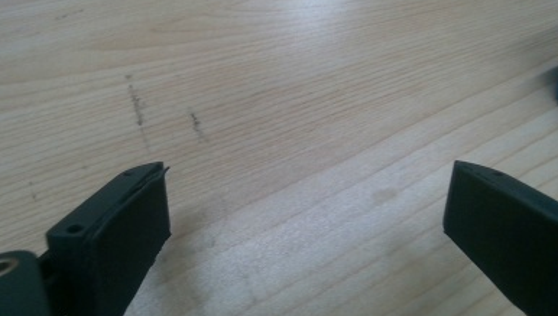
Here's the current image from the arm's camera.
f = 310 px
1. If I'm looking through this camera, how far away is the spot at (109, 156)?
~0.119 meters
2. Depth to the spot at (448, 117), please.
~0.137 meters
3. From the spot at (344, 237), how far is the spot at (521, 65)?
~0.128 meters
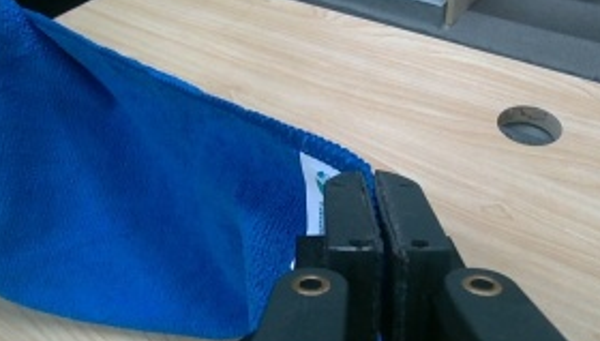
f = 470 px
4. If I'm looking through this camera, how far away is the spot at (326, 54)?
~0.470 meters
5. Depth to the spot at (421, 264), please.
~0.075 meters
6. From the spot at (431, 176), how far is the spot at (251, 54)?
~0.241 meters
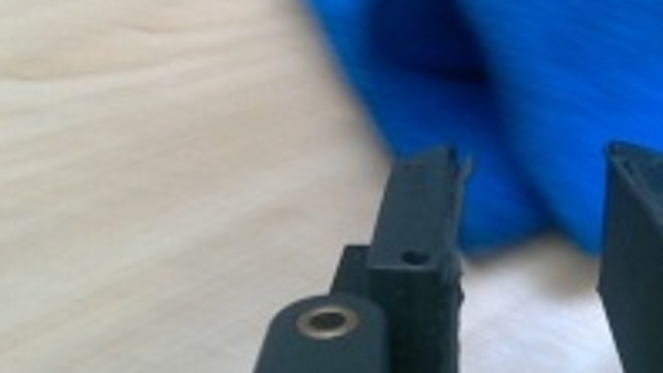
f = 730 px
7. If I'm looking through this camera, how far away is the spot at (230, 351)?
~0.142 meters
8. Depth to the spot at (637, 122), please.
~0.158 meters
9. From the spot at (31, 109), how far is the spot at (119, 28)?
~0.029 meters
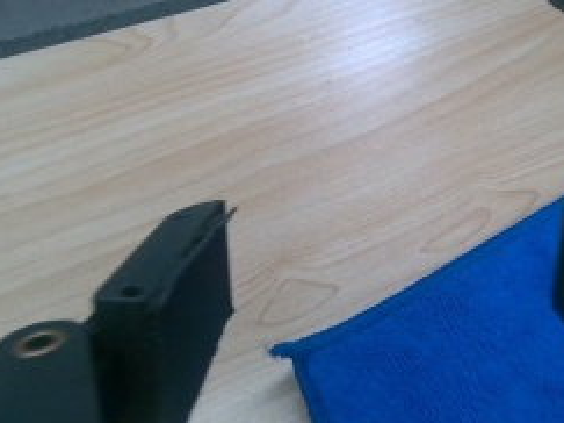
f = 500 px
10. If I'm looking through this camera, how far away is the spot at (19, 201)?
~0.215 meters
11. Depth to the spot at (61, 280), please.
~0.194 meters
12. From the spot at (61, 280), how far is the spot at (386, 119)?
~0.153 meters
